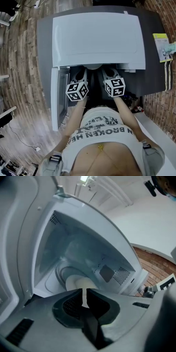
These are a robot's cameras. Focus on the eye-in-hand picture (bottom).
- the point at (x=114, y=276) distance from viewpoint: 0.236 metres
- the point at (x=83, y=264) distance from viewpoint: 0.402 metres
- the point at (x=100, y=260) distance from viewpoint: 0.394 metres
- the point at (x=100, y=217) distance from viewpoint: 0.067 metres
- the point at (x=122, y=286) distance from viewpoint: 0.183 metres
